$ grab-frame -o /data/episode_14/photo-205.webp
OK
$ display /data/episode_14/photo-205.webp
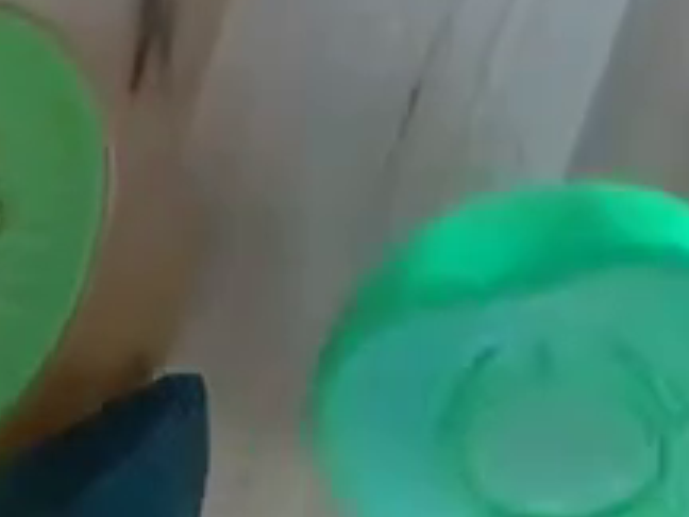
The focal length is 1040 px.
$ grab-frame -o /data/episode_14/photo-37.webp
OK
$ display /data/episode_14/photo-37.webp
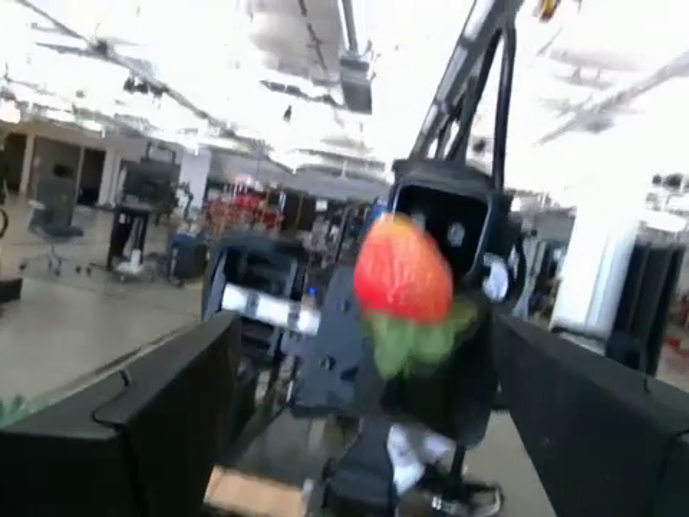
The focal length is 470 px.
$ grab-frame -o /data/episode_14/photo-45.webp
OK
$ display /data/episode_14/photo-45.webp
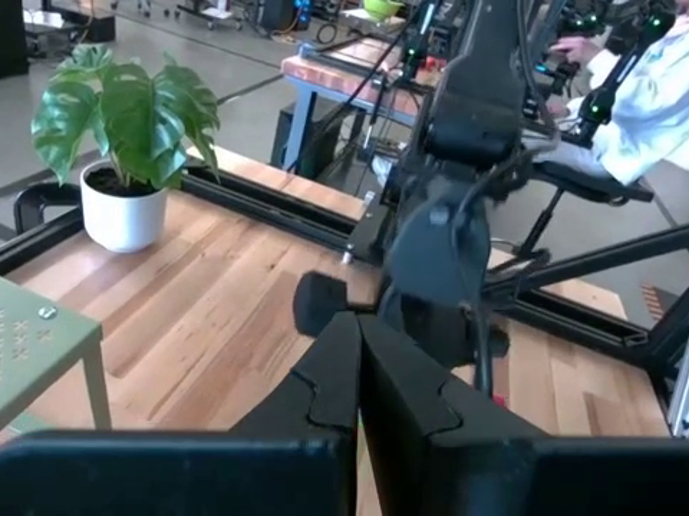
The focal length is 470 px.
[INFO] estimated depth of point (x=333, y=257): 654 millimeters
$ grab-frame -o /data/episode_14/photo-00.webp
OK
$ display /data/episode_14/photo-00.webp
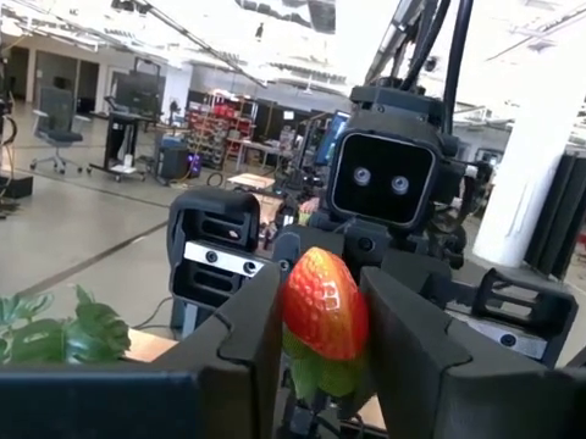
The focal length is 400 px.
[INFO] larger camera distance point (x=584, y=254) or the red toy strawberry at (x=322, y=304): Point (x=584, y=254)
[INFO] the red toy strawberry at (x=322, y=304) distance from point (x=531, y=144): 5215 millimeters
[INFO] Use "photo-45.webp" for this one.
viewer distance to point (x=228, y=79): 3947 millimeters
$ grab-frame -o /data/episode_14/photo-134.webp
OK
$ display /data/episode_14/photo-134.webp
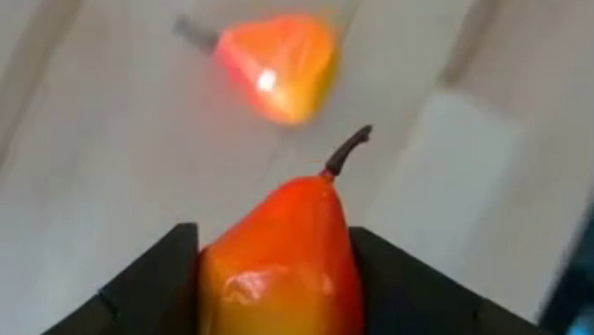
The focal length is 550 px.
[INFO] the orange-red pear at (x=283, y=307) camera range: 85 millimeters
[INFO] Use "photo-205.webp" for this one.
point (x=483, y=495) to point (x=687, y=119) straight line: 49 millimeters
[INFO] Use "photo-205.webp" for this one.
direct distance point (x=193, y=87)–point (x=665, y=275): 59 millimeters
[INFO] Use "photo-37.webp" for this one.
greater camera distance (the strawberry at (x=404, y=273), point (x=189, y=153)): Point (x=189, y=153)
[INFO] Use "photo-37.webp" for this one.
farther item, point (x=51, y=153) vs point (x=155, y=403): Point (x=51, y=153)
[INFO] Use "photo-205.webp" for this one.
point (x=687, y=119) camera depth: 114 millimeters
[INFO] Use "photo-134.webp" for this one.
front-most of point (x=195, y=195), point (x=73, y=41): Point (x=73, y=41)
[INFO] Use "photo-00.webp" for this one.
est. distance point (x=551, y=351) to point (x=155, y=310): 2650 millimeters
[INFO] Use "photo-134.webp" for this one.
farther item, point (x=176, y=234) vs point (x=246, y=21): Point (x=246, y=21)
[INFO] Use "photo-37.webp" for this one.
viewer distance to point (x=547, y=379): 85 millimeters
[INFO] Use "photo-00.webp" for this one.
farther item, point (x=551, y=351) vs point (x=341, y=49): Point (x=341, y=49)
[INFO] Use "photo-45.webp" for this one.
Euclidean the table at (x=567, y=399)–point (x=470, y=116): 363 millimeters
